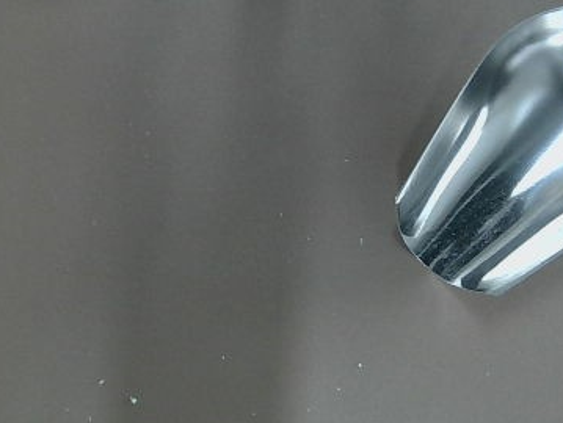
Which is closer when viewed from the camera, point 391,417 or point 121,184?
point 391,417

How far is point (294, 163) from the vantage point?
14.92 inches

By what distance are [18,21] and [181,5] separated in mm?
88

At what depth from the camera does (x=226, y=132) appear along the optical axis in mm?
384

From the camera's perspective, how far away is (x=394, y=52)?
376 mm

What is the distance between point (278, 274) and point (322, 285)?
2.3 cm

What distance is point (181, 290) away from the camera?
38.2cm

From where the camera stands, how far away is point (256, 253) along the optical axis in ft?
1.242

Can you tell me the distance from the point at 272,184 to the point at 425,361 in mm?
121

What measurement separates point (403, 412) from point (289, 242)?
0.345ft

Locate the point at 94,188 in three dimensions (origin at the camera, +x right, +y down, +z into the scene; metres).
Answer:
(-0.098, -0.012, 0.390)

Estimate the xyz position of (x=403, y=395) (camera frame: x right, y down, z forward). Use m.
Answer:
(0.062, 0.094, 0.365)

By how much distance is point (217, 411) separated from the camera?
376 mm

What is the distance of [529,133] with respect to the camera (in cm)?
34.2

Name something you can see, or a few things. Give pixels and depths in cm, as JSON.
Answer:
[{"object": "metal scoop", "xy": [546, 146], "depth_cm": 34.1}]

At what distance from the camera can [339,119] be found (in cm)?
37.8

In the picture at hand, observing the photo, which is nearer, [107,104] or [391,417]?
[391,417]
